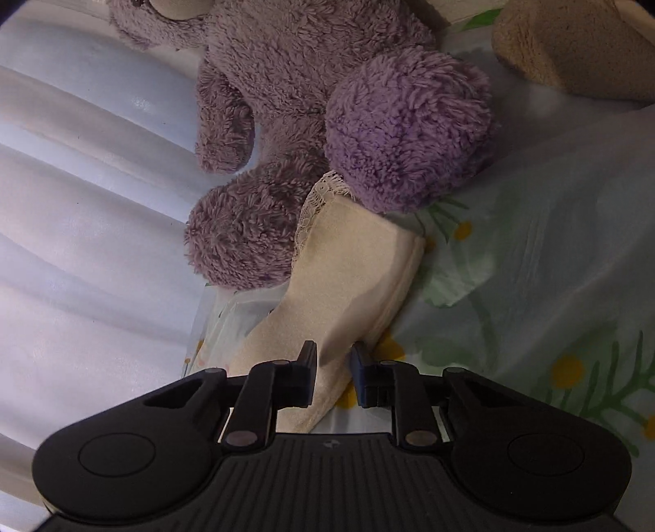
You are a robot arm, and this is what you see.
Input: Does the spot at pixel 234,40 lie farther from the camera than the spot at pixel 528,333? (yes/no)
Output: yes
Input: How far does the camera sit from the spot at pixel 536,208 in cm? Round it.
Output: Approximately 10 centimeters.
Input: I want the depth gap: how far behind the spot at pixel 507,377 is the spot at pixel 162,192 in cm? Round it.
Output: The gap is 27 centimeters.
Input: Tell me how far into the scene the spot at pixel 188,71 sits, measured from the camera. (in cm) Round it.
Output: It's roughly 34 centimeters from the lens.
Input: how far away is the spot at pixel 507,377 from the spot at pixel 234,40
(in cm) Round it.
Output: Roughly 25 centimeters in a straight line.
